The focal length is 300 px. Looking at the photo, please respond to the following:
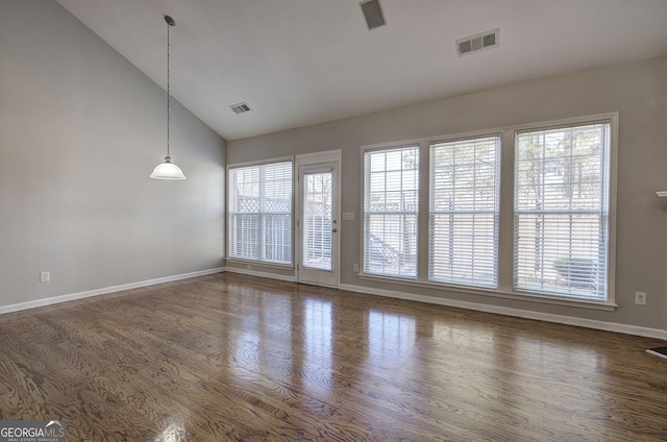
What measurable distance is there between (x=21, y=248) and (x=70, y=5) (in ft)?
10.4

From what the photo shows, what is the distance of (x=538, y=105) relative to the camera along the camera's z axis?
3.48 meters

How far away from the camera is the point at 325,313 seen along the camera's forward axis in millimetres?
3701

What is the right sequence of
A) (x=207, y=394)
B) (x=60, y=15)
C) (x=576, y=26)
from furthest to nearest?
(x=60, y=15) > (x=576, y=26) > (x=207, y=394)

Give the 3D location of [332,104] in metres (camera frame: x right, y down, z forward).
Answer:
(-0.01, -1.78, 4.62)

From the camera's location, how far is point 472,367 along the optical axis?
2361mm

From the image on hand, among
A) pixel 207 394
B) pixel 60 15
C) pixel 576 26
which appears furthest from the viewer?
pixel 60 15

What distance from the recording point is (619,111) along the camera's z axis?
3.11 meters

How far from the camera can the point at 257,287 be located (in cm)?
502

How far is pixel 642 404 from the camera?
6.22ft

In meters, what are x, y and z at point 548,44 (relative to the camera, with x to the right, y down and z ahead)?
(2.19, -1.80, 3.07)

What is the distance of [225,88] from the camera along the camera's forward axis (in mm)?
4785

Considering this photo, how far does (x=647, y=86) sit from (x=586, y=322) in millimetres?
2490

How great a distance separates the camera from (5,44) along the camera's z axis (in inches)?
139

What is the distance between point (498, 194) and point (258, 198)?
4182 millimetres

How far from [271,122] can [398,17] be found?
293 centimetres

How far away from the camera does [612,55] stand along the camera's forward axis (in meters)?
3.06

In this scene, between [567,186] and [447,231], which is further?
[447,231]

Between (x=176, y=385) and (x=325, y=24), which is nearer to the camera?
(x=176, y=385)

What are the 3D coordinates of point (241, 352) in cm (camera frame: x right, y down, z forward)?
(-79, 113, 259)

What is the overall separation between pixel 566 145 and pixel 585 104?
45 centimetres

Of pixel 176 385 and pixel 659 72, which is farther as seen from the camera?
pixel 659 72

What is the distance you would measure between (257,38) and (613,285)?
4871 mm
